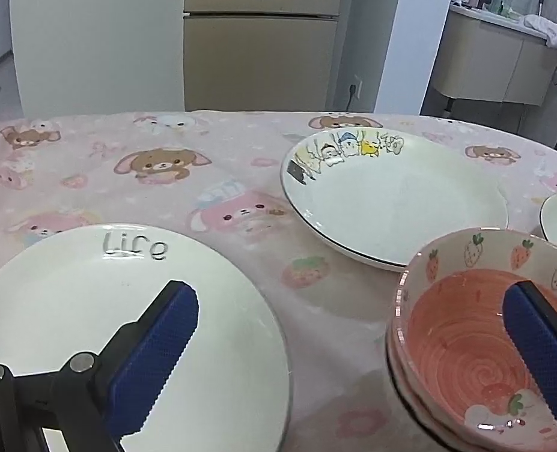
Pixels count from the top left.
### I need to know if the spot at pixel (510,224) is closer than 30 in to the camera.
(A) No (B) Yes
B

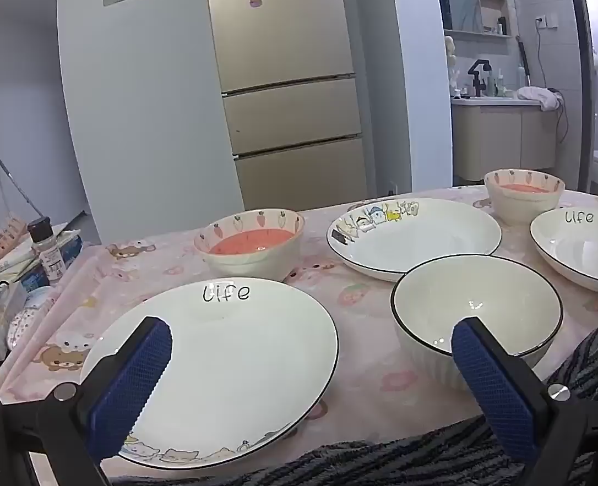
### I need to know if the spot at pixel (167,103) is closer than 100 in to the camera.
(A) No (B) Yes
B

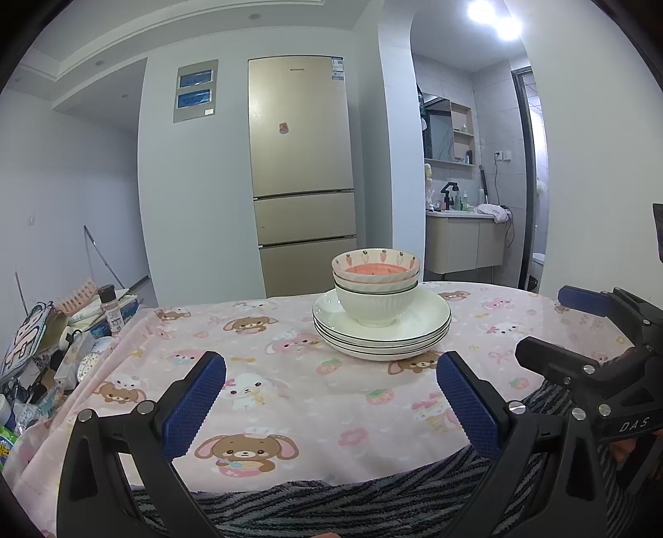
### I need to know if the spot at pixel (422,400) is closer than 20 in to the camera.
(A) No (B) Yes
B

